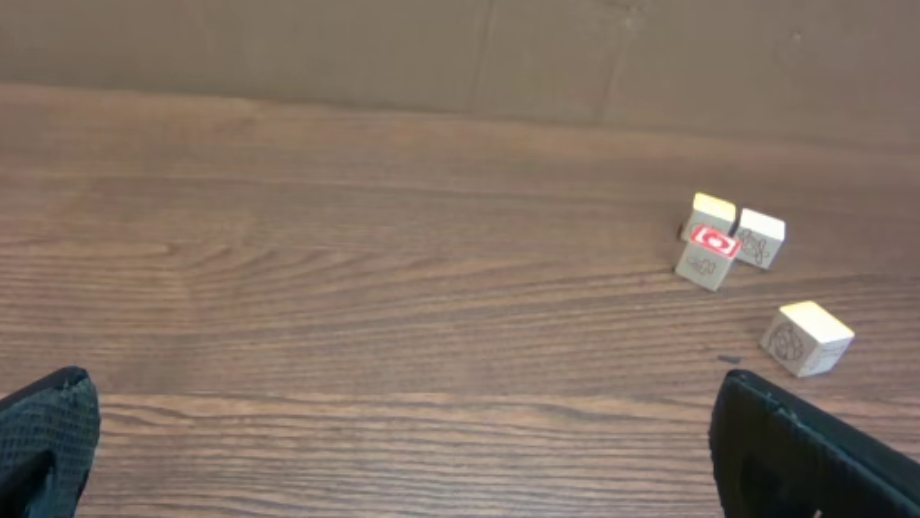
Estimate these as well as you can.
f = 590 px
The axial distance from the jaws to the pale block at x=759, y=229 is 311 mm.
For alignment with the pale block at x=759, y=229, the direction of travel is right.
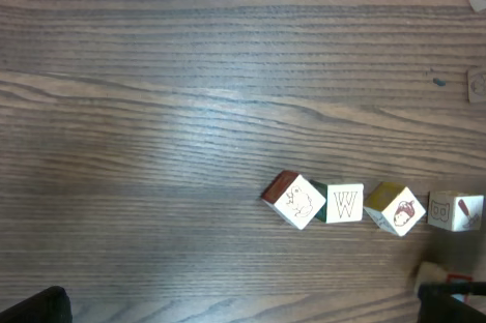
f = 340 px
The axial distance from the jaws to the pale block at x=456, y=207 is 173 mm.
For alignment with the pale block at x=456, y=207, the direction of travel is right.
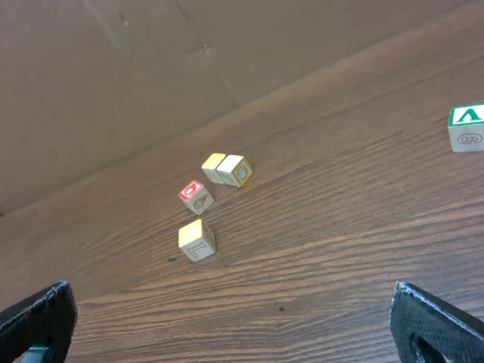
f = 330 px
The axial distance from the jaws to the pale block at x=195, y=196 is 303 mm.
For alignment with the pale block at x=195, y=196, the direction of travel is left.
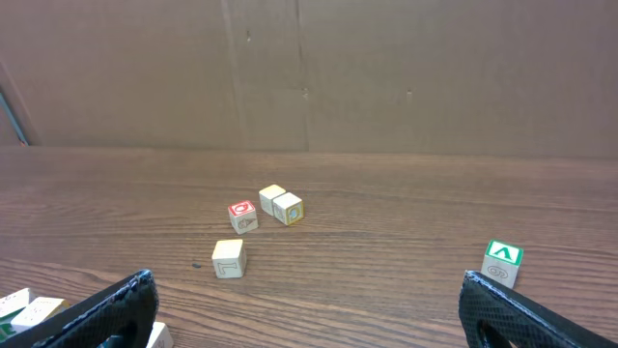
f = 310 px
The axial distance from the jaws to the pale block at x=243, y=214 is 283 mm.
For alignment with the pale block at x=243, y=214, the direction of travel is left.
